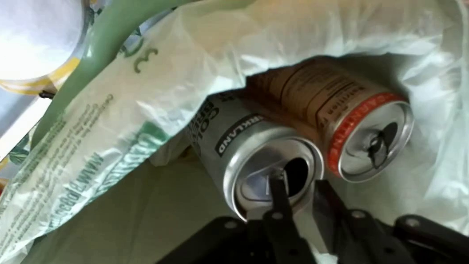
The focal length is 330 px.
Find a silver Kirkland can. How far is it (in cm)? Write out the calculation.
Pixel: (251, 149)
Opposite edges: (223, 195), (277, 124)
Size in pixels = √((277 - 223)² + (195 - 124)²) = 89 px
True size ≈ 4.7 cm
Distance from the camera = focal length × true size / size in pixels = 330 × 4.7 / 89 = 17.4 cm
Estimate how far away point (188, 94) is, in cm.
12.8
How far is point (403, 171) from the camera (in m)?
0.197
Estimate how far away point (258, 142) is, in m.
0.159
